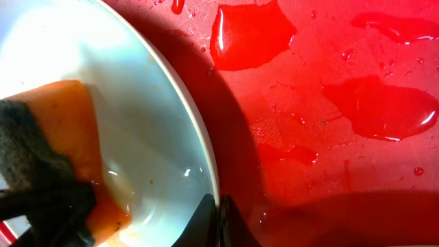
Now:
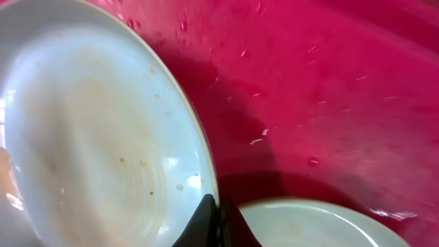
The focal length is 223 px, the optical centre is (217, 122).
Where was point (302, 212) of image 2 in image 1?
out of view
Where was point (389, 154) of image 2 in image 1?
out of view
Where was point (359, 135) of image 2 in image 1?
out of view
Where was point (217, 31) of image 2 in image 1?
out of view
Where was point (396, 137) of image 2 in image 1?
out of view
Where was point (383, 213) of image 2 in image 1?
out of view
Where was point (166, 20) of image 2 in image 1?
out of view
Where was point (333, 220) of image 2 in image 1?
out of view
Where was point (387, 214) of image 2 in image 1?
out of view
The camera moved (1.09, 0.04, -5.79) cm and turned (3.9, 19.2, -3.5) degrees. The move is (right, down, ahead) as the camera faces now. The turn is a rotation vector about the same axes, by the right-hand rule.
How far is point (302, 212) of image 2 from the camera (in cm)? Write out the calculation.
Match in image 1: out of view, so can't triangulate
Depth by eye: about 14.4 cm
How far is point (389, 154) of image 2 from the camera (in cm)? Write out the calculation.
Match in image 1: out of view, so can't triangulate
Depth by eye: about 14.3 cm
